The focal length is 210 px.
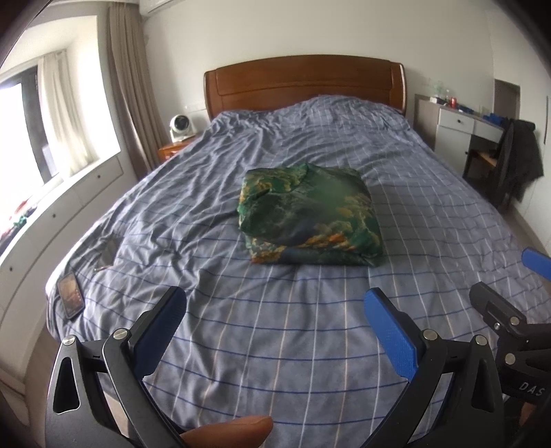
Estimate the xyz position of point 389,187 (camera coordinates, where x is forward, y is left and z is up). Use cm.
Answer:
(57.4, -35.2, 12.2)

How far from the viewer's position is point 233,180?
737 millimetres

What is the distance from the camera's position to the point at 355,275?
33.9 cm

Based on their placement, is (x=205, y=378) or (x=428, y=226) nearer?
(x=205, y=378)

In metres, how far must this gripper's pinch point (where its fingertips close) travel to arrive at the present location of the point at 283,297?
0.207

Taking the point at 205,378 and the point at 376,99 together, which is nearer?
the point at 205,378

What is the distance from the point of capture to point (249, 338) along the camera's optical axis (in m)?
0.270

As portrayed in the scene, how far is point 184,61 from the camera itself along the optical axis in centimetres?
153.2

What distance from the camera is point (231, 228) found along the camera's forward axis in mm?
466

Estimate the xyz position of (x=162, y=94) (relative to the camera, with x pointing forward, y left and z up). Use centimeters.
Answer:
(180.0, 123.6, 147.9)

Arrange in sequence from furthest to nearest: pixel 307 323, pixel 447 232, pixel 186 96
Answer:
pixel 186 96 > pixel 447 232 > pixel 307 323

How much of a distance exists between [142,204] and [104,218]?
193 millimetres

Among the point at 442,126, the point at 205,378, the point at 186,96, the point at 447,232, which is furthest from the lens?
the point at 186,96

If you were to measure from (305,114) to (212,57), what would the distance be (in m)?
1.175

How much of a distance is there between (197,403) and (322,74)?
1984 mm

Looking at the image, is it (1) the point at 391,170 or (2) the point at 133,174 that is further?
(2) the point at 133,174

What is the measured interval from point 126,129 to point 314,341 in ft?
7.911

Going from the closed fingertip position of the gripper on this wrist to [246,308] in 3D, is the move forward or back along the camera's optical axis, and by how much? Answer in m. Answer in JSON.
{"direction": "forward", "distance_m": 0.181}

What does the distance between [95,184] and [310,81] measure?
2104 millimetres

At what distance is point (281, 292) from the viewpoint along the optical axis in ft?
1.085

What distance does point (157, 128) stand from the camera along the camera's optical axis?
77.34 inches

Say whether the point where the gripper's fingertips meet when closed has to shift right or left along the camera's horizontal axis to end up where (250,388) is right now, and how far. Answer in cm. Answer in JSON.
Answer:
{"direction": "left", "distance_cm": 2.9}

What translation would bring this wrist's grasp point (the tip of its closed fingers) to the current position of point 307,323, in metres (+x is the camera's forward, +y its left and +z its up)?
(0.151, -0.049, -0.102)

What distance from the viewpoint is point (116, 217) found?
630 mm

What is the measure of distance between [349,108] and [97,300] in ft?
5.431

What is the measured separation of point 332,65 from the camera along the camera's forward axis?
1.337m

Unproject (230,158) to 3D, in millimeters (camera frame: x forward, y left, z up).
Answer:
(934, 198, 321)
